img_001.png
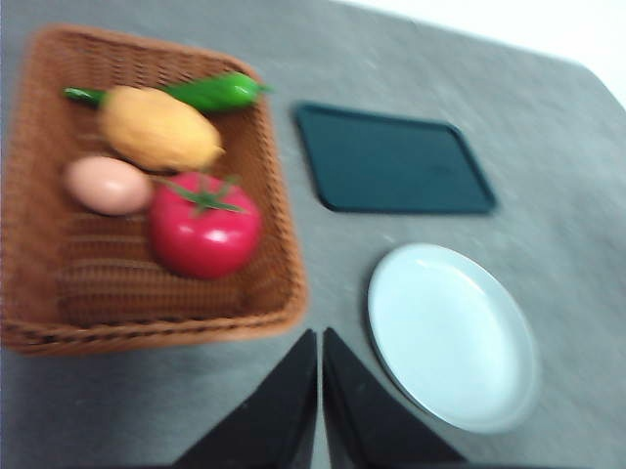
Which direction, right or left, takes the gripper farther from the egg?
Right.
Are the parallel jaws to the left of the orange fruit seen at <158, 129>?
No.
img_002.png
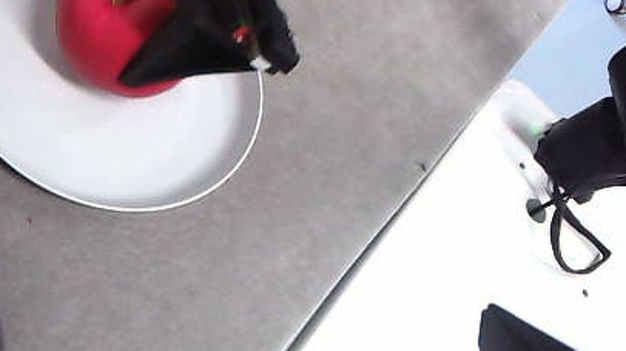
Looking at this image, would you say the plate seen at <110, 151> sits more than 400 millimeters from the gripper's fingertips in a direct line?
No.
